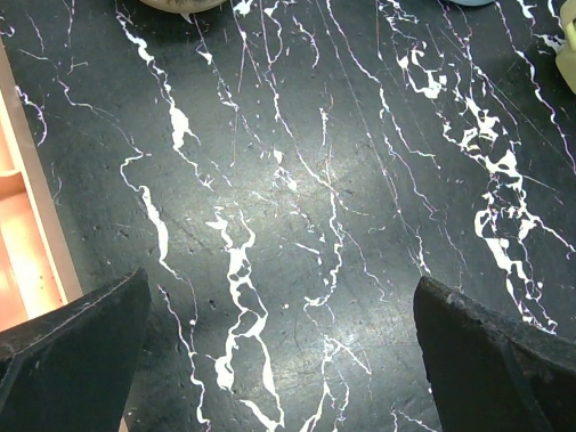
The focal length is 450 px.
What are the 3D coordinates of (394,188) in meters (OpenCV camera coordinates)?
(0.076, -0.020, 0.323)

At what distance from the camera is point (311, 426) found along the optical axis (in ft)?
0.942

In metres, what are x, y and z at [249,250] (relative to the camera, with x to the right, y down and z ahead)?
(-0.025, 0.023, 0.294)

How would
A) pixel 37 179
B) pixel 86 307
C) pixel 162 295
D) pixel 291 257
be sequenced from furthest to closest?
pixel 291 257 → pixel 162 295 → pixel 37 179 → pixel 86 307

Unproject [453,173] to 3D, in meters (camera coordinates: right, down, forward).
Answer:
(0.124, -0.031, 0.336)

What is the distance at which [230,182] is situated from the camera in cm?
29.8

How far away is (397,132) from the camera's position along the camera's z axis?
1.084 feet

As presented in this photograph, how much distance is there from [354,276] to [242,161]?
0.358ft

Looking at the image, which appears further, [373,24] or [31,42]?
[373,24]

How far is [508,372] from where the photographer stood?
85 mm

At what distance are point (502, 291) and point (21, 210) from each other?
329mm

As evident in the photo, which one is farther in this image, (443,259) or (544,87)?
(544,87)

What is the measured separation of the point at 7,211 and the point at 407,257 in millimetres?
257

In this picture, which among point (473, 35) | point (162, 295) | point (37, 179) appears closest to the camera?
point (37, 179)

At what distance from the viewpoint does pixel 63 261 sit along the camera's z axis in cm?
25.0

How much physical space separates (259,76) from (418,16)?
138 millimetres

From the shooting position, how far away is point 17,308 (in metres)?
0.238

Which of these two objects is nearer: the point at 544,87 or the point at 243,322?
the point at 243,322

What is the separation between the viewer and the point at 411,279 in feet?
1.039

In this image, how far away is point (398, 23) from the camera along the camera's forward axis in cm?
34.4

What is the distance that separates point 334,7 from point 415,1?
0.068m

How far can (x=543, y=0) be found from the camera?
0.378 meters

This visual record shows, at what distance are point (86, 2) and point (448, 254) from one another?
11.92 inches
